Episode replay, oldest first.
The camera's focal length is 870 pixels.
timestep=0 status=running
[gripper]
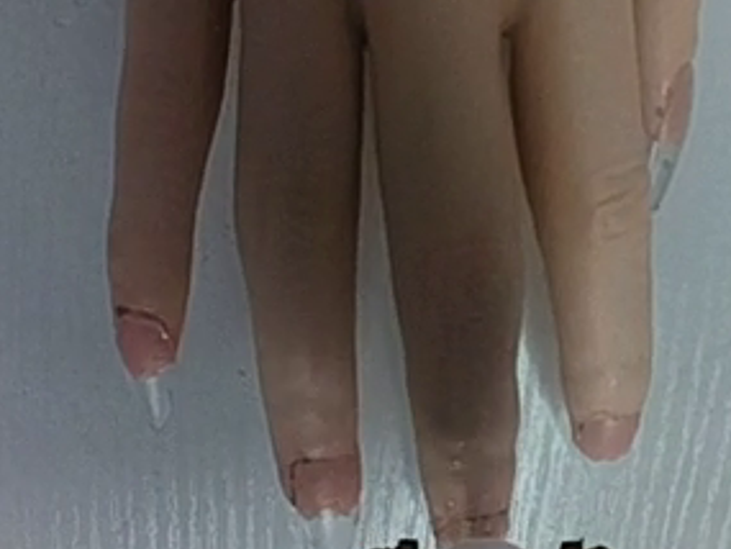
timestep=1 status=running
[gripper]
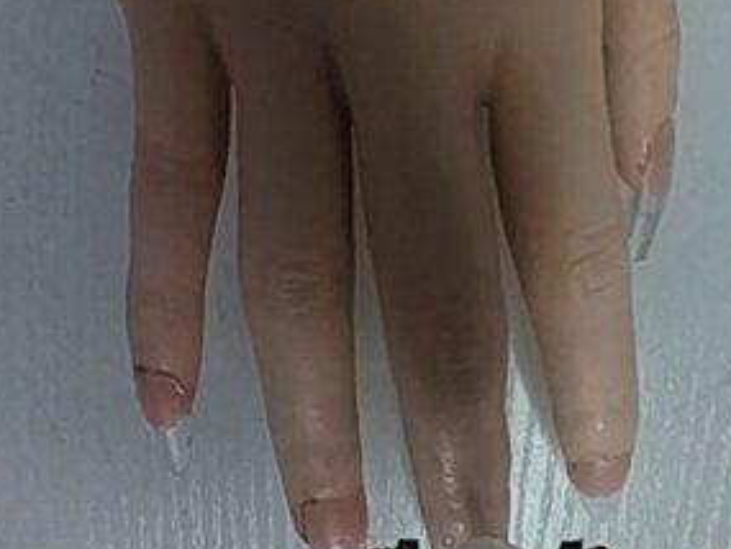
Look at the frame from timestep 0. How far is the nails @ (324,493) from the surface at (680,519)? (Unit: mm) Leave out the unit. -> 72
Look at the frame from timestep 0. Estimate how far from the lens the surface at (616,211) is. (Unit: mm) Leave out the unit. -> 113
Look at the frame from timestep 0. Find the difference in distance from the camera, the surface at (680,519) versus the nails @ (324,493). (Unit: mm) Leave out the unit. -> 30
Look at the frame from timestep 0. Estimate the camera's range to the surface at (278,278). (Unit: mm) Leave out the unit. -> 110
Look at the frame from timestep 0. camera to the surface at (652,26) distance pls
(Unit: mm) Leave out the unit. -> 120
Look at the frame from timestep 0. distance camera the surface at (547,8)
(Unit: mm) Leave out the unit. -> 102
